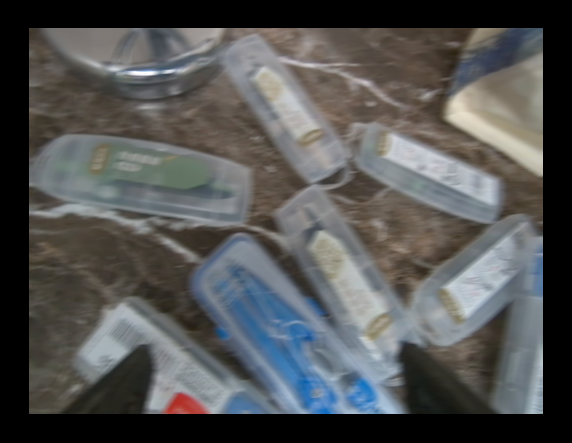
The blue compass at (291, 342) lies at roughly fifteen centimetres from the camera.
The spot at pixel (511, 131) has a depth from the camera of twenty-four centimetres.
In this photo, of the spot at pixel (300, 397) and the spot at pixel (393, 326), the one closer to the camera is the spot at pixel (300, 397).
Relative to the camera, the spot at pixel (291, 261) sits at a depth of eighteen centimetres.
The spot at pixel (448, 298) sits eighteen centimetres from the camera.
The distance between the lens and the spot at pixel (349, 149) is twenty-one centimetres.
